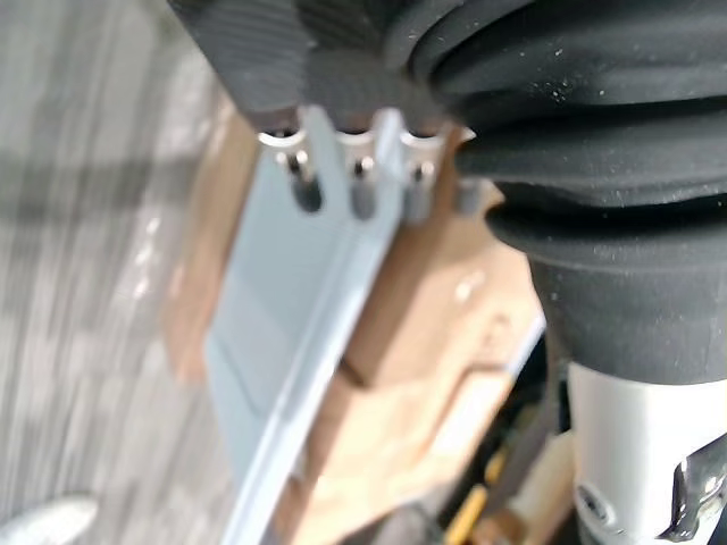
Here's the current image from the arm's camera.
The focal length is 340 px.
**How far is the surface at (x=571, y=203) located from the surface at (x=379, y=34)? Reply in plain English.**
Best guess: 4.5 cm.

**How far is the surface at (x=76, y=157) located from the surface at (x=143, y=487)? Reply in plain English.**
Best guess: 77.6 cm.

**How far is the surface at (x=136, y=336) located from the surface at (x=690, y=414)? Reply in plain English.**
Best guess: 79.1 cm.

